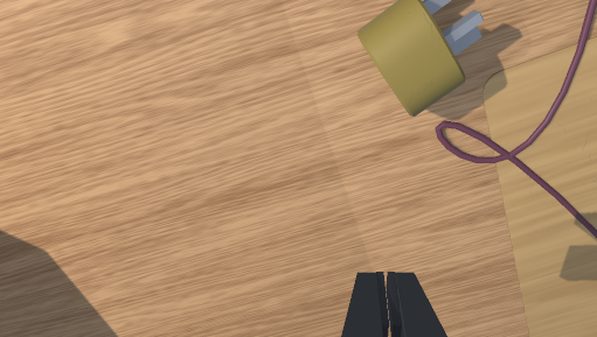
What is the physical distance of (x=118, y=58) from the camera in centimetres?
22.3

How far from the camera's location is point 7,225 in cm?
26.9

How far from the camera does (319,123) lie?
0.233 m

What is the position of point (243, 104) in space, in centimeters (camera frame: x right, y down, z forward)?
(-2.6, -3.2, 23.0)

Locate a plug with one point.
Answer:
(420, 48)

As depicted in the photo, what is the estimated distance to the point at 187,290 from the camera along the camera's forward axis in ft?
0.943

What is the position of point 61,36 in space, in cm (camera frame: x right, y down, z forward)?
(-10.5, -5.8, 22.0)

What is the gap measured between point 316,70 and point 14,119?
5.90 inches

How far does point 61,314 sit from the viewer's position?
0.981ft

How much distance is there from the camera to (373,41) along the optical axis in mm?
182

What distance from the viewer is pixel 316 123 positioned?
0.763ft

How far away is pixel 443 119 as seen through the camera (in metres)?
0.228
